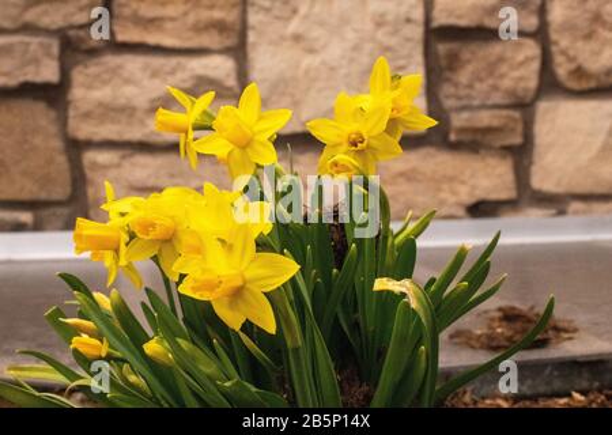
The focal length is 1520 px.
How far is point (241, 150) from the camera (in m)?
0.853
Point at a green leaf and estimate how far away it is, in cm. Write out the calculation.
Location: (498, 358)
Opposite edges: (435, 401), (554, 307)
Span in the image = √((554 − 435)² + (401 − 307)²) = 152 px
True span ≈ 8.8 cm
Depth = focal length × true span / span in the image = 1520 × 8.8 / 152 = 88.0 cm
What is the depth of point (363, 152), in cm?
86.6
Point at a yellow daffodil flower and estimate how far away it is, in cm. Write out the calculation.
Location: (237, 279)
Opposite edges: (176, 264), (276, 287)
Span in the image = √((276 − 176)² + (287 − 264)²) = 103 px
True span ≈ 5.2 cm
Depth = focal length × true span / span in the image = 1520 × 5.2 / 103 = 76.7 cm
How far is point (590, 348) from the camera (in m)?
1.194
